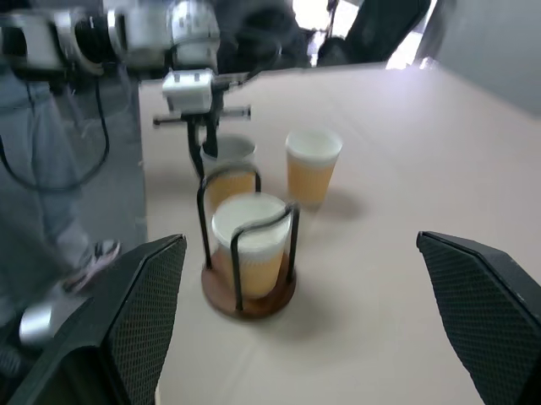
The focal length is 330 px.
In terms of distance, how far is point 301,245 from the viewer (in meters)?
0.405

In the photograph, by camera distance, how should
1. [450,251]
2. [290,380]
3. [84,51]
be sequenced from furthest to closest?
1. [84,51]
2. [290,380]
3. [450,251]

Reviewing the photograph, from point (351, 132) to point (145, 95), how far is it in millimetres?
462

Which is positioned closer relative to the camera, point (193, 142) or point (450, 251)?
point (450, 251)

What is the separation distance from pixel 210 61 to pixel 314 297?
0.287 m

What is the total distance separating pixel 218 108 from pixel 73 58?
173 mm

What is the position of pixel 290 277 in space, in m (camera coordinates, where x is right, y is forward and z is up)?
(0.024, 0.357, -0.077)

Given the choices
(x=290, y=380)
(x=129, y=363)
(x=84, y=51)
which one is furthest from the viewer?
(x=84, y=51)

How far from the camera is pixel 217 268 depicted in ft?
1.213

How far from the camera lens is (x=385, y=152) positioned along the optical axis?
1.841 feet

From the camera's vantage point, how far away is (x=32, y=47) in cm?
35.2

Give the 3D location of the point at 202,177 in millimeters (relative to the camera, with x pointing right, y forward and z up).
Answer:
(-81, 413, 34)

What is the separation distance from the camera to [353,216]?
446 mm

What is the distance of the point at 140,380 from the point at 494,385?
0.074 m

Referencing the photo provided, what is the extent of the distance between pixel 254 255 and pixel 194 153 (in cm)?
17.5

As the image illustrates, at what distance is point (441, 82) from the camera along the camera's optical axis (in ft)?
2.671

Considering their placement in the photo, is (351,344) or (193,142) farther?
(193,142)

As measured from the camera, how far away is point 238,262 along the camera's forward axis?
0.283 meters

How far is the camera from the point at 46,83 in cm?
38.0

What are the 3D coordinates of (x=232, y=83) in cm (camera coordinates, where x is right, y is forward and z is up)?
(-3.8, 36.4, 13.3)

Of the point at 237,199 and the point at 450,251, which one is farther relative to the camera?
the point at 237,199

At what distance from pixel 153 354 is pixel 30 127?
2.996ft

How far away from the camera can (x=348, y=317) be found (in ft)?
1.109
